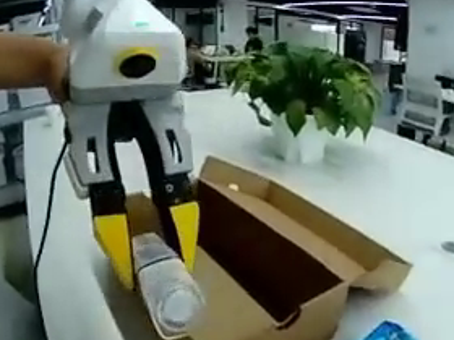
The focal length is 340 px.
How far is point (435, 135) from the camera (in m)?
2.744
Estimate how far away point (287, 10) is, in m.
5.701
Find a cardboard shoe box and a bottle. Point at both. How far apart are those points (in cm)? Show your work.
Cardboard shoe box: pixel (278, 267), depth ≈ 38.2 cm
Bottle: pixel (172, 297), depth ≈ 15.8 cm
Offset across the image ≈ 10.0 cm
Depth offset = 38.2 - 15.8 = 22.4 cm
Total distance = sqrt(offset across the image^2 + depth offset^2) = sqrt(10.0^2 + 22.4^2) = 24.5 cm
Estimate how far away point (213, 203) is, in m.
0.485
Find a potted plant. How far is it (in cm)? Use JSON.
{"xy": [313, 94], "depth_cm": 71.0}
